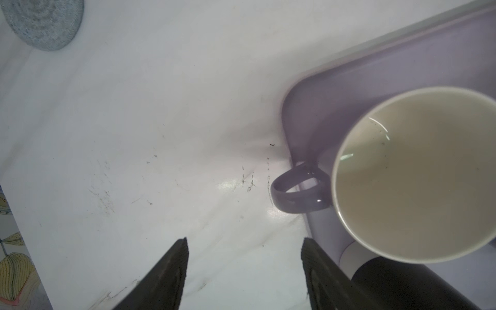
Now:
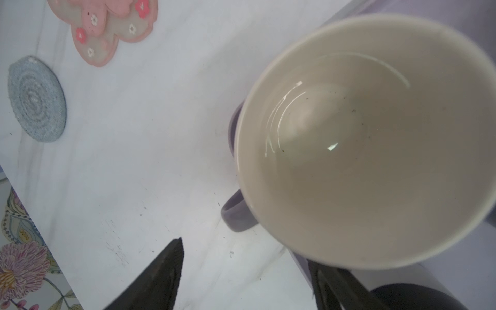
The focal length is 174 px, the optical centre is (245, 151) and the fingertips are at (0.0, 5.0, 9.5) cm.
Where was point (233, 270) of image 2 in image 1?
[238, 233]
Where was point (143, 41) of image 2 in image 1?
out of view
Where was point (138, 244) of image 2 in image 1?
[134, 193]
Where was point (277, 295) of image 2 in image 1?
[275, 262]
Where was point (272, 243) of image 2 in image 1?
[285, 214]
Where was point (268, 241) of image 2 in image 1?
[282, 212]
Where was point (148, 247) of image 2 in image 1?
[145, 199]
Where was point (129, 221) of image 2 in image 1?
[129, 167]
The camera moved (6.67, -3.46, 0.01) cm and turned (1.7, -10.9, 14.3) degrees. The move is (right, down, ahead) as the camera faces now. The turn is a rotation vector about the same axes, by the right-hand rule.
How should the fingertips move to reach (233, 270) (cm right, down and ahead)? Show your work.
Match in image 1: (238, 233)
Lens distortion: small
Without the rotation = (238, 233) rotated by (-1.7, 10.9, -14.3) degrees = (293, 236)
Shift in x = 293 − 233 = 60 px
Pixels from centre = 293 − 245 = 48 px
Depth = (focal length × move right − pixels from centre × move ahead) ÷ shift = (174 × 6.67 − 48 × 0.01) ÷ 60 = (1160.58 − 0.48) ÷ 60 = 1160.1 ÷ 60 = 19.3 cm
Right of the camera ≈ -1.4 cm
Down from the camera ≈ 12.4 cm
Offset = (right, down, depth) − fingertips = (-1.4, 12.4, 19.3) − (0.0, 5.0, 9.5) = (-1.4, 7.4, 9.8) cm
Would closing now pinch that exact spot? no
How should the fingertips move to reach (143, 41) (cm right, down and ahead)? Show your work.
Match in image 1: out of view, so can't triangulate
Estimated depth ≈ 17.7 cm
Right of the camera ≈ -10.4 cm
Down from the camera ≈ -10.5 cm
Offset = (right, down, depth) − fingertips = (-10.4, -10.5, 17.7) − (0.0, 5.0, 9.5) = (-10.4, -15.5, 8.2) cm
Would closing now pinch that exact spot? no
